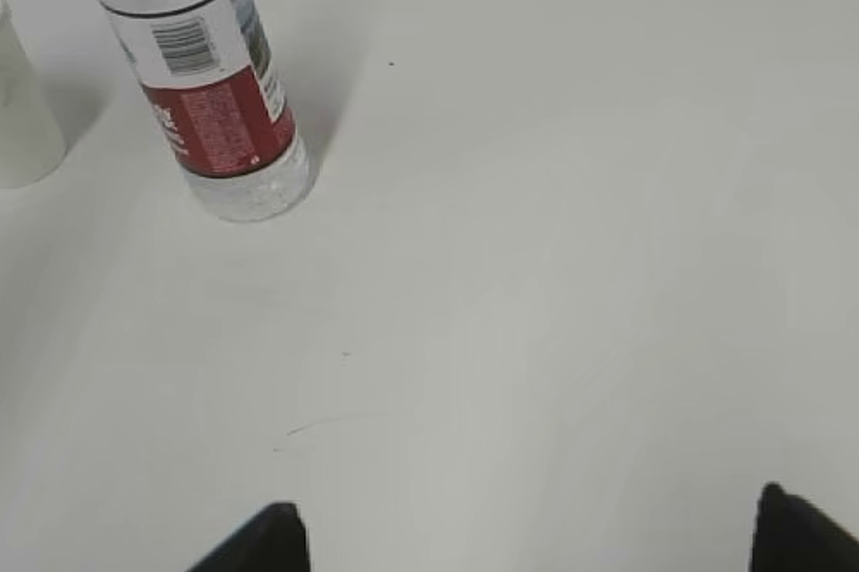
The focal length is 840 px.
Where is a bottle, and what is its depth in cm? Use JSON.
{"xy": [207, 102], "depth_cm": 38.1}
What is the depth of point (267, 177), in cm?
42.7
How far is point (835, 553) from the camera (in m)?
0.099
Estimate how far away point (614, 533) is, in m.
0.342
